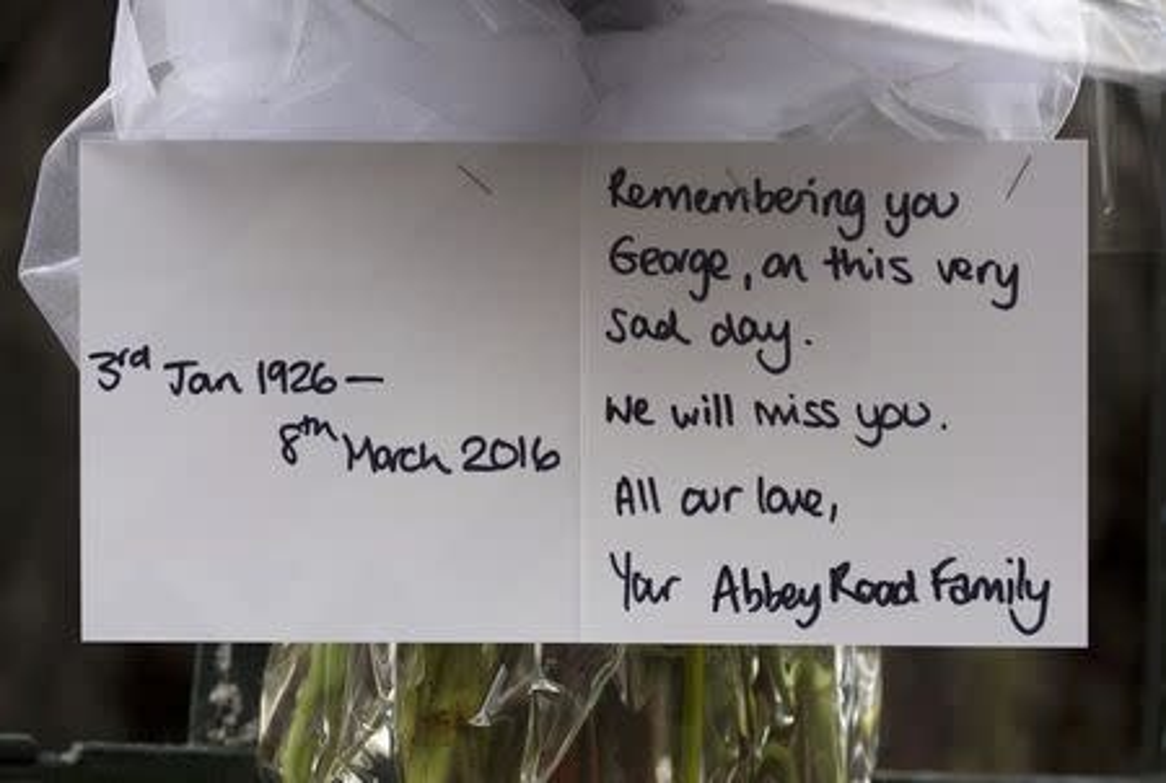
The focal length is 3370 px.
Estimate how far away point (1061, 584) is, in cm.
87.5
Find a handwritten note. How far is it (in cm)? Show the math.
Position in the image: (586, 392)
Edge pixels: (89, 385), (1084, 400)
Apparent span = √((1084 - 89)² + (400 - 385)²) = 995 px
Actual span ≈ 25.8 cm
Depth = focal length · actual span / apparent span = 3370 · 25.8 / 995 = 87.4 cm
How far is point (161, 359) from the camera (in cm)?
87.5
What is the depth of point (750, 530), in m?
0.871
